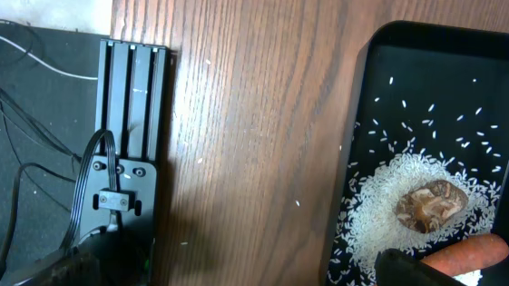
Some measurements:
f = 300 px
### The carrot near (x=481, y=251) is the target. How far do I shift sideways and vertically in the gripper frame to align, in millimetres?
Move 232 millimetres right and 126 millimetres down.

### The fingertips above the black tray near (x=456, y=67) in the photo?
No.

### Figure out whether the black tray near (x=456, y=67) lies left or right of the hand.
Hmm, right.

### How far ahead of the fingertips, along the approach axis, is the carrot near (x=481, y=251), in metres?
About 0.142 metres along the axis.

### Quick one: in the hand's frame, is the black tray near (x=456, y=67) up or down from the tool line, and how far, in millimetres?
It's 32 millimetres up in the gripper's frame.

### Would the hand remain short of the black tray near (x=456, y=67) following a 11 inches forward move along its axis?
No

